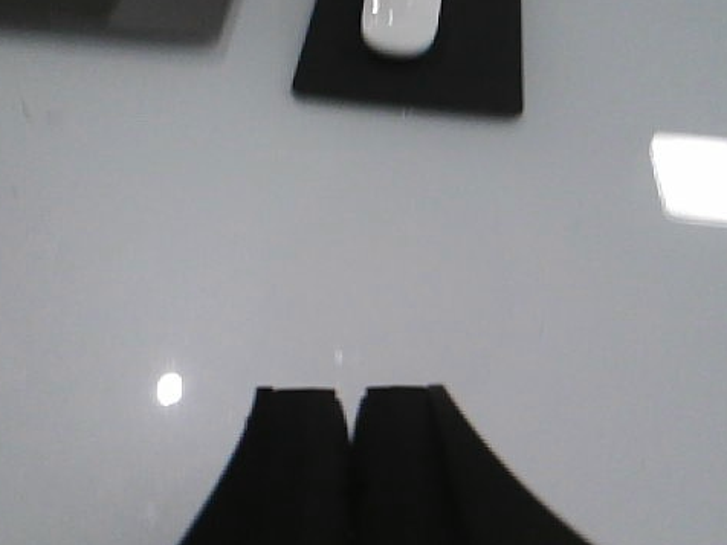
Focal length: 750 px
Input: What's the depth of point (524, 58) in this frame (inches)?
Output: 22.7in
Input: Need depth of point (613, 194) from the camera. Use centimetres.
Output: 48.3cm
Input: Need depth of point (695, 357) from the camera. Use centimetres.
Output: 40.5cm
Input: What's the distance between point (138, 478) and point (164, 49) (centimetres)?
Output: 34.7cm
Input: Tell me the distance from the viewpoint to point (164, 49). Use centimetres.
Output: 56.6cm
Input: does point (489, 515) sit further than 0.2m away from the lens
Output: No
